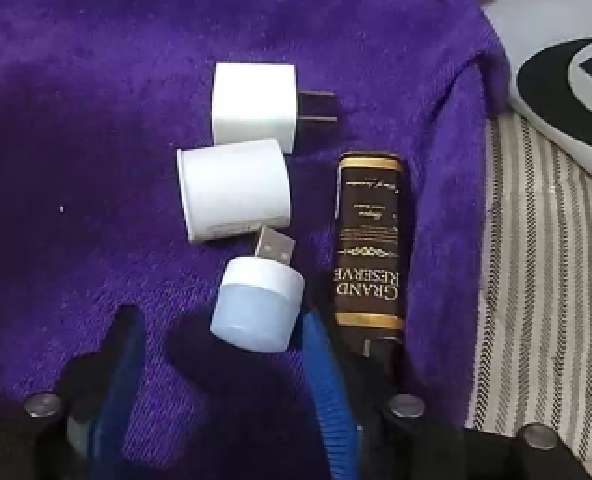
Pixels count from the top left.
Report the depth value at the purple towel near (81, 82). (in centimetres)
About 17.7cm.

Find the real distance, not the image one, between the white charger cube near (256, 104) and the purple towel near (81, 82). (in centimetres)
About 9.1cm.

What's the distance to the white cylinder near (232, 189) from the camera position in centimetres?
About 13.0cm.

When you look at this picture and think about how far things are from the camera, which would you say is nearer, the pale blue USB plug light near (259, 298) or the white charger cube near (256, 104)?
The pale blue USB plug light.

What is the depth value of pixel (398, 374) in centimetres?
About 12.5cm.

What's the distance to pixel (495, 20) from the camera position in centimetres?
About 15.5cm.

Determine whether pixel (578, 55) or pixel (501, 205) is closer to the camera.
Pixel (578, 55).

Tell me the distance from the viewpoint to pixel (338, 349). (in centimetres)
About 10.0cm.

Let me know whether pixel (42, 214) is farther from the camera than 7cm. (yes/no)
Yes.

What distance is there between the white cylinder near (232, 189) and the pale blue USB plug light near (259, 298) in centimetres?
About 3.3cm.

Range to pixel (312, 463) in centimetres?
About 12.1cm.

